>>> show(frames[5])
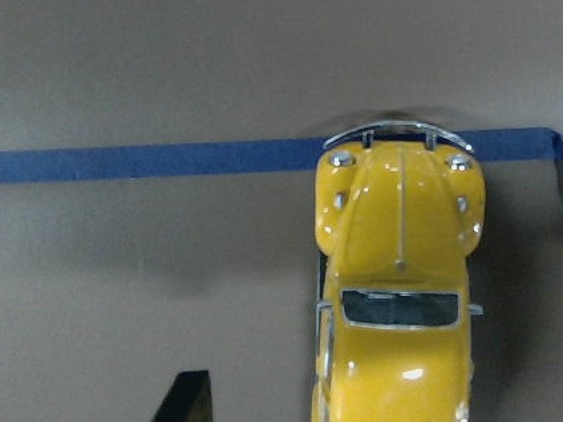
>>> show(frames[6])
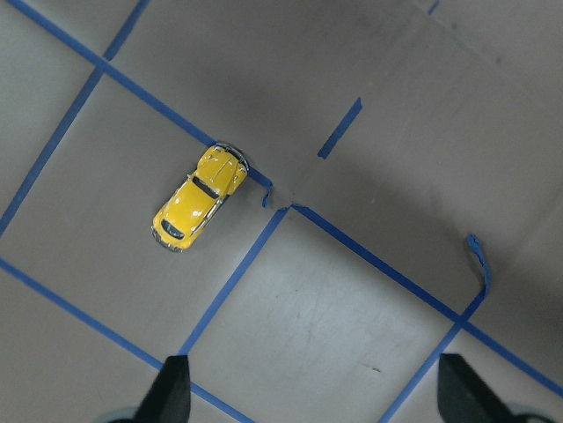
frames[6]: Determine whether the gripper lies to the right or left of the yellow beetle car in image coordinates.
Right
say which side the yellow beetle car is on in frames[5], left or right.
Right
